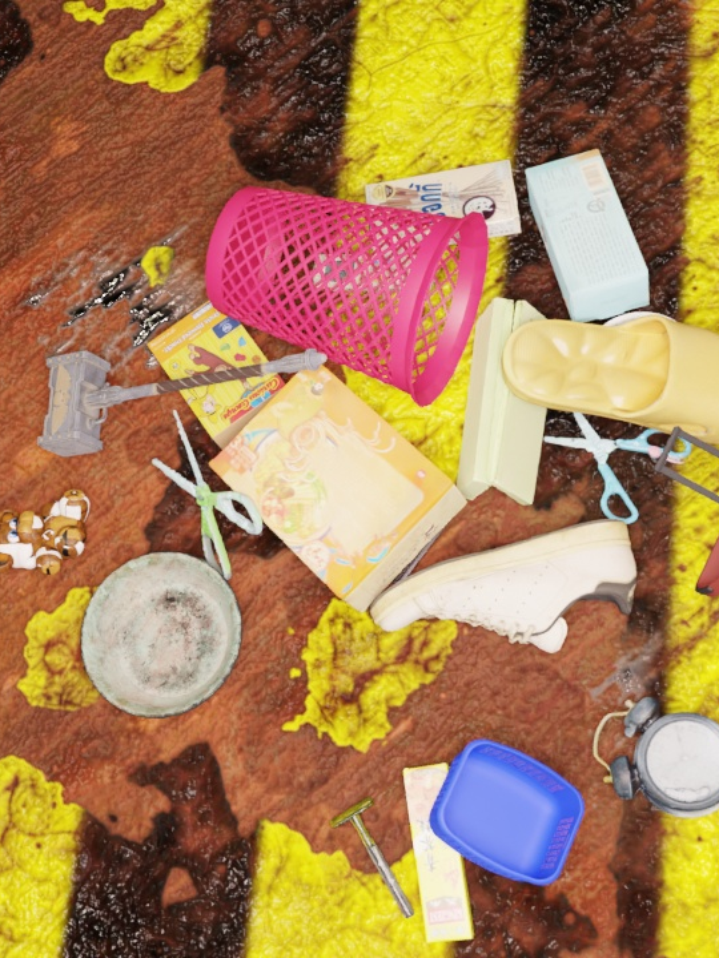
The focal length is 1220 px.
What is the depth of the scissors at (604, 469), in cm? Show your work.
Opposite edges: (543, 438), (638, 515)
Physical size parallel to the image plane ~ 11.5 cm
Size in the image = sqrt((638 - 543)**2 + (515 - 438)**2) = 122 px
Depth = focal length * physical size / size in the image = 1220 * 11.5 / 122 = 115.0 cm
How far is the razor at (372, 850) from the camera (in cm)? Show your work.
Opposite edges: (334, 816), (412, 915)
Physical size parallel to the image plane ~ 11.1 cm
Size in the image = sqrt((412 - 334)**2 + (915 - 816)**2) = 126 px
Depth = focal length * physical size / size in the image = 1220 * 11.1 / 126 = 107.5 cm
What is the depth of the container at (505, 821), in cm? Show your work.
Opposite edges: (441, 787), (572, 843)
Physical size parallel to the image plane ~ 12.1 cm
Size in the image = sqrt((572 - 441)**2 + (843 - 787)**2) = 142 px
Depth = focal length * physical size / size in the image = 1220 * 12.1 / 142 = 104.0 cm
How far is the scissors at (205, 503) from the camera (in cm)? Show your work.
Opposite edges: (173, 411), (228, 580)
Physical size parallel to the image plane ~ 16.8 cm
Size in the image = sqrt((228 - 173)**2 + (580 - 411)**2) = 178 px
Depth = focal length * physical size / size in the image = 1220 * 16.8 / 178 = 115.1 cm
